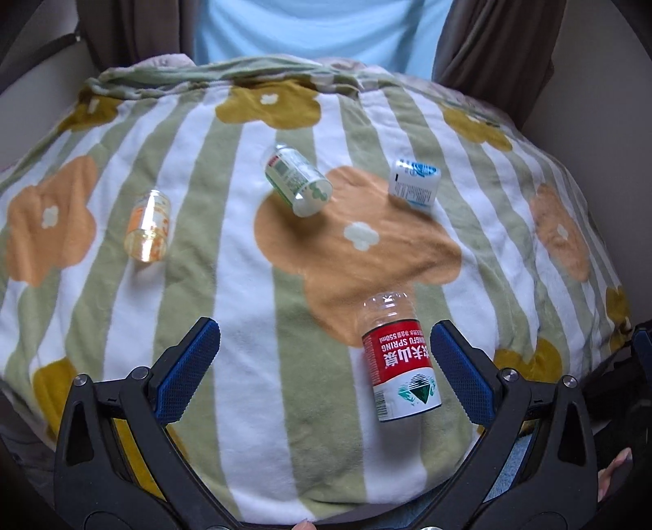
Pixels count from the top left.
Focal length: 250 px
Prompt: Measure how much further back point column 428, row 62 is relative to point column 169, row 212. Reply in plain English.
Response: The front-to-back separation from point column 169, row 212 back to point column 428, row 62 is 593 millimetres.

Prompt: Check whether the distance from the camera to point column 156, row 428 exceeds 17 millimetres.
Response: Yes.

Prompt: Guess how far point column 276, row 45 is from the lens. Reply in plain English.
Response: Point column 276, row 45 has a depth from the camera of 783 millimetres.

Prompt: How far is point column 392, row 320 from where the picture was taken? Reply in plain English.
Response: By my estimate, point column 392, row 320 is 216 millimetres from the camera.

Prompt: What's the distance to point column 492, row 342 from the camera position? Reply in plain English.
Response: The distance between the camera and point column 492, row 342 comes out to 255 millimetres.

Prompt: What's the range from the camera to point column 405, row 399? Reply in plain English.
Response: Relative to the camera, point column 405, row 399 sits at a depth of 172 millimetres.

